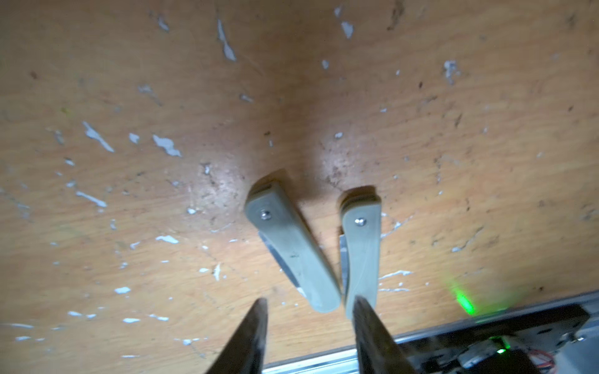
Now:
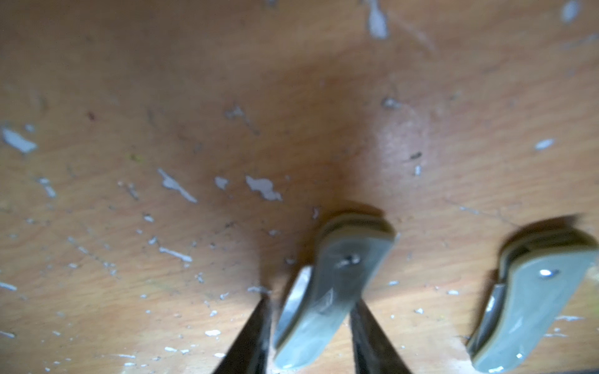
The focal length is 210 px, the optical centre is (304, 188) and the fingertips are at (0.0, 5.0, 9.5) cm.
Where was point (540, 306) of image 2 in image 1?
[366, 249]
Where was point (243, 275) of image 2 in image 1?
[152, 223]
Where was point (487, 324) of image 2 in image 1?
[345, 272]
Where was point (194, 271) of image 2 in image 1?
[108, 217]
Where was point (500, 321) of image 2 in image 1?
[349, 265]
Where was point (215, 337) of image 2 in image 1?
[125, 296]
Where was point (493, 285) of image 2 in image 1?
[339, 236]
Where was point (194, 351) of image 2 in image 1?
[102, 315]
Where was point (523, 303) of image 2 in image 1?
[356, 247]
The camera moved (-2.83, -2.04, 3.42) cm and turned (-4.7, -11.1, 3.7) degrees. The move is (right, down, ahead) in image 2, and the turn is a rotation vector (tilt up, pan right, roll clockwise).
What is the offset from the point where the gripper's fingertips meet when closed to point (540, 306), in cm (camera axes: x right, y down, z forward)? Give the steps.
Match in image 1: (366, 249)
Lens distortion: small
Corrected for the turn = (366, 249) rotated by (4.7, 11.1, -3.7) degrees = (415, 229)
Parallax in x = 415 - 540 = -125 px
Pixels from centre = 415 - 304 = 111 px
Depth = (focal length * move right - pixels from centre * move ahead) / parallax = (210 * (-2.83) - 111 * 3.42) / (-125) = (-594.3 - 379.62) / (-125) = -973.92 / (-125) = 7.8 cm
Right of the camera ~ 8.8 cm
Down from the camera ~ 4.1 cm
From the fingertips = (right, down, depth) - fingertips = (8.8, 4.1, 7.8) - (0.0, 5.0, 9.5) = (8.8, -0.9, -1.7) cm
Between the fingers? no
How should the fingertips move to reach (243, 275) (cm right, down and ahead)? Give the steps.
Match in image 1: (152, 223)
Lens distortion: small
Corrected for the turn = (152, 223) rotated by (4.7, 11.1, -3.7) degrees = (210, 210)
Parallax in y = 210 - 275 = -65 px
Pixels from centre = 210 - 188 = 22 px
Depth = (focal length * move down - pixels from centre * move ahead) / parallax = (210 * (-2.04) - 22 * 3.42) / (-65) = (-428.4 - 75.24) / (-65) = -503.64 / (-65) = 7.7 cm
Right of the camera ~ -2.3 cm
Down from the camera ~ 3.0 cm
From the fingertips = (right, down, depth) - fingertips = (-2.3, 3.0, 7.7) - (0.0, 5.0, 9.5) = (-2.3, -2.0, -1.8) cm
Between the fingers? no
